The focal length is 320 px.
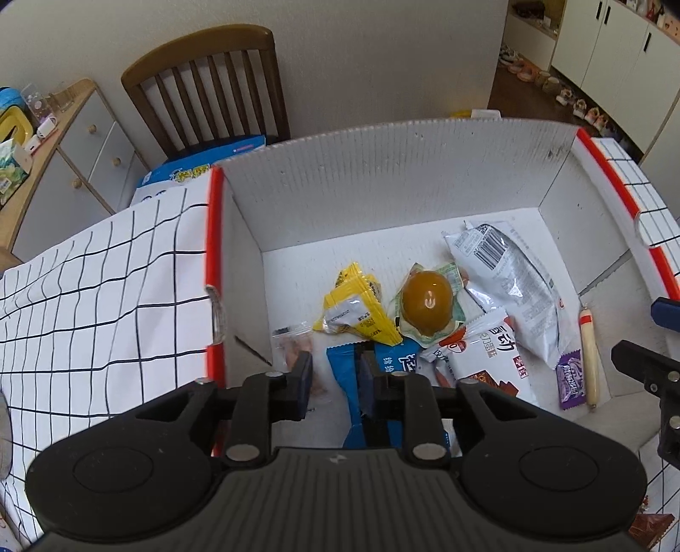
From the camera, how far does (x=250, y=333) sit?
183 millimetres

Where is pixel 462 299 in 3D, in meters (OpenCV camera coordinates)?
(0.098, 0.013, 0.234)

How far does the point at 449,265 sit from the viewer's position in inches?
8.94

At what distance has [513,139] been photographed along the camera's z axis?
18.9 cm

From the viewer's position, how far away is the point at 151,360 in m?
0.233

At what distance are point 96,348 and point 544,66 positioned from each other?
281.5cm

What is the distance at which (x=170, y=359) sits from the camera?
0.767 feet

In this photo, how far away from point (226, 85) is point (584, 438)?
0.966m

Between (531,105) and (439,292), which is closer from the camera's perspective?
(439,292)

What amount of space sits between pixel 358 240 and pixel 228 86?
76.2cm

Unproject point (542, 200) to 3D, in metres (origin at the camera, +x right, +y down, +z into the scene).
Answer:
(0.202, -0.081, 0.255)

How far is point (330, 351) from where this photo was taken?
0.720 ft

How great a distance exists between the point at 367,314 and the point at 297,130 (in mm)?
943

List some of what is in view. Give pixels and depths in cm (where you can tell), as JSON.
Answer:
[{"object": "brown packet", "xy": [649, 531]}, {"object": "sausage stick", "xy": [588, 353], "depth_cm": 19.5}, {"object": "sealed brown egg", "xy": [426, 302], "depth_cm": 20.4}, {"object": "white grid cloth", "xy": [85, 306], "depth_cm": 26.3}, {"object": "purple candy", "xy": [571, 378], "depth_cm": 18.8}, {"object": "yellow packet", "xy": [352, 310], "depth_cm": 20.3}]

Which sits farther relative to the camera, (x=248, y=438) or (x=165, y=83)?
(x=165, y=83)

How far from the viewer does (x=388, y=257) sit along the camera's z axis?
255mm

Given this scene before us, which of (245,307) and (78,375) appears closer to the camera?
(245,307)

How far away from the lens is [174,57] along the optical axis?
59.1cm
